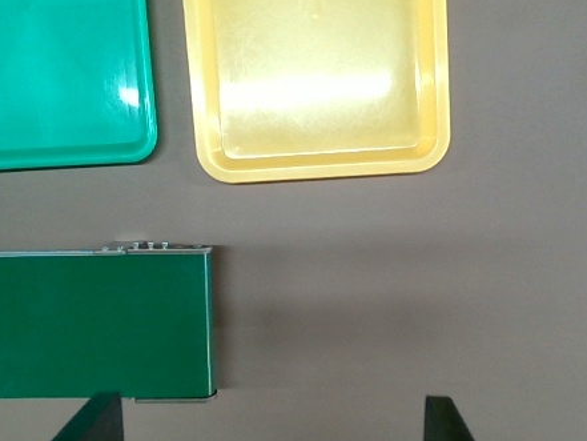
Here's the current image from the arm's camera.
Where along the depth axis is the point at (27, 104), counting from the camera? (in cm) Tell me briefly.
About 56.3 centimetres from the camera.
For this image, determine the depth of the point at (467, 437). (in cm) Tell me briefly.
Somewhere near 12.2 centimetres.
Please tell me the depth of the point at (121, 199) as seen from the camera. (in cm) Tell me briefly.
57.5 centimetres from the camera.
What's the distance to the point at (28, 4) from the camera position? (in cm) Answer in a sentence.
I'd estimate 55.0 centimetres.
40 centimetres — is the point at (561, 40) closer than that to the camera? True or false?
false
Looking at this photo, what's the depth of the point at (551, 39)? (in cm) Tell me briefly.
Depth: 53.6 centimetres.
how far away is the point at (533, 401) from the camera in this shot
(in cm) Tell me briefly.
Roughly 58.9 centimetres.
